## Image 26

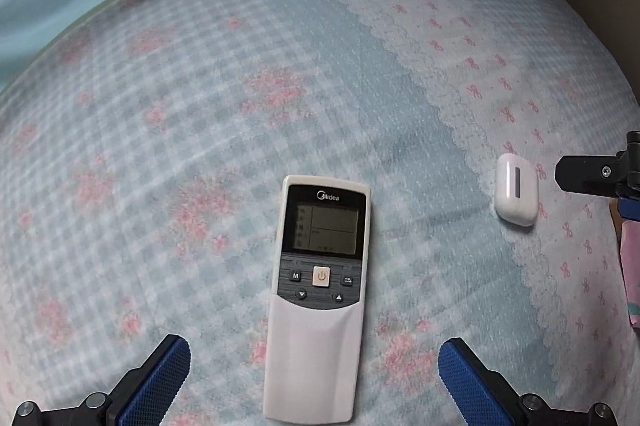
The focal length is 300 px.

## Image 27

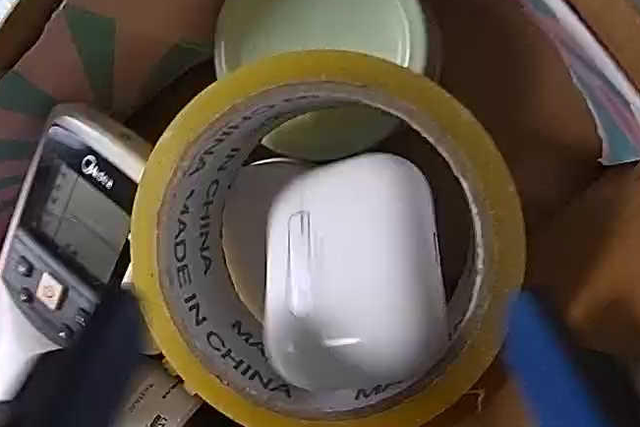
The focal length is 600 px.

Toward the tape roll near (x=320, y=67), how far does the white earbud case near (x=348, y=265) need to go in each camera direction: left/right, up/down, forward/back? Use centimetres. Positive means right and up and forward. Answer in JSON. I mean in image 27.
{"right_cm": -0.7, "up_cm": 4.6, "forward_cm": -0.6}
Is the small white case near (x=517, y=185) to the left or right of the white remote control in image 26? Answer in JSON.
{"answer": "right"}
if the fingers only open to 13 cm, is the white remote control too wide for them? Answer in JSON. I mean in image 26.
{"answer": false}
